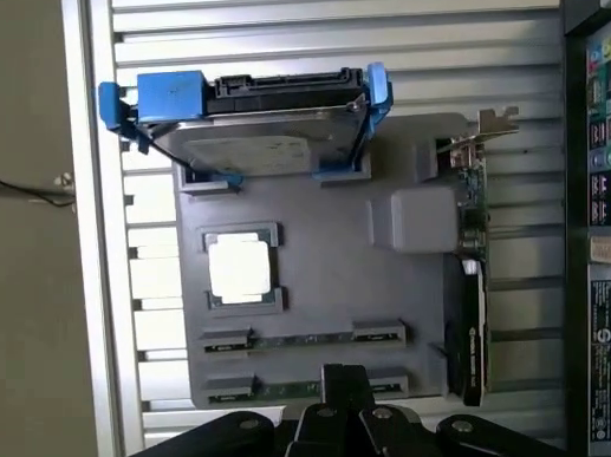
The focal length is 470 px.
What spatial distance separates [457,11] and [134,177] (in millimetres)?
274

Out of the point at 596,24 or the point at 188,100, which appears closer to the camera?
the point at 188,100

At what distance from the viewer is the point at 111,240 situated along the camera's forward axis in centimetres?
35.4

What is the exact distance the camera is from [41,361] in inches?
48.45

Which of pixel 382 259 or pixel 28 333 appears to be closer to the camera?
pixel 382 259

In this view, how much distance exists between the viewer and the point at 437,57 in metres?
0.354

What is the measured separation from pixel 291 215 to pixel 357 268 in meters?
0.062

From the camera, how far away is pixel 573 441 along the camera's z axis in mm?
335

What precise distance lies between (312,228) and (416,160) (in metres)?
0.091

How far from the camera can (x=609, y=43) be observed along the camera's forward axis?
307mm

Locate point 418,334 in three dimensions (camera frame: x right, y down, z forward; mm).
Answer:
(84, 79, 341)

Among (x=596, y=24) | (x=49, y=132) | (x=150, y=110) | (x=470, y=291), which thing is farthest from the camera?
(x=49, y=132)

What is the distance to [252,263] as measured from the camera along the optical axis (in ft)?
1.083

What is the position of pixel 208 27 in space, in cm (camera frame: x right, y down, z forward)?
(-7.3, -15.1, 35.7)

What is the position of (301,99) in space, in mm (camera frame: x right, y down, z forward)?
(-1, -53, 194)

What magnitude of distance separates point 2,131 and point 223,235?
1184 mm

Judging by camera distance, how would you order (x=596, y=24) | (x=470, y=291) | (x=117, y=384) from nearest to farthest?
(x=470, y=291) < (x=596, y=24) < (x=117, y=384)

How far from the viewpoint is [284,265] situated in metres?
0.344

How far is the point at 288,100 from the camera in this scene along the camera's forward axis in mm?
194

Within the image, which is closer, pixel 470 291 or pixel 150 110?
pixel 150 110

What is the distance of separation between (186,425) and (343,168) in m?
0.229

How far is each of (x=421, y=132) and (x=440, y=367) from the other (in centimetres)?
16.8

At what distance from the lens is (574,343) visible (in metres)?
0.333
